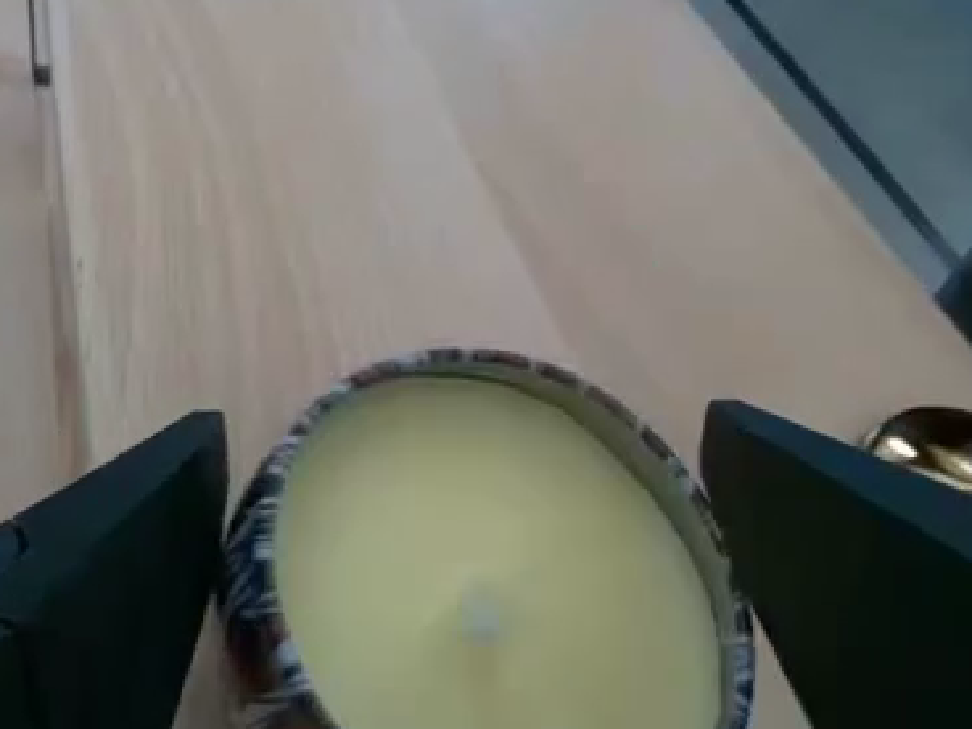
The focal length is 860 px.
- Bucketing x into two bins where bin 0 is the right half, which does the part of the candle tin at x=270, y=709 fall in, column 1 or column 0?
= column 1
- Of two statements, 'the candle tin at x=270, y=709 is left of the centre' and 'the candle tin at x=270, y=709 is right of the centre', which is false, the first or the second?
= the second
